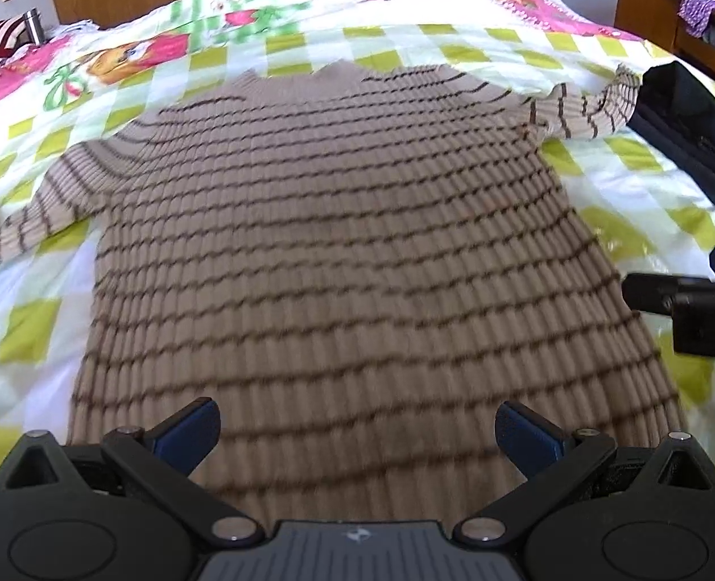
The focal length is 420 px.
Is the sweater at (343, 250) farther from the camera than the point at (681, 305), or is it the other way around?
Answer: the sweater at (343, 250)
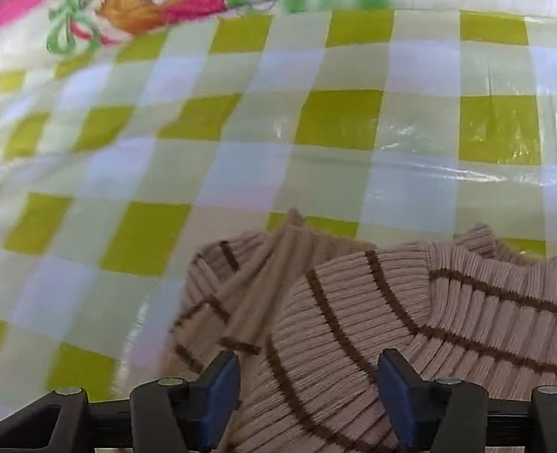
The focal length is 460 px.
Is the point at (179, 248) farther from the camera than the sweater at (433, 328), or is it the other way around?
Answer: the point at (179, 248)
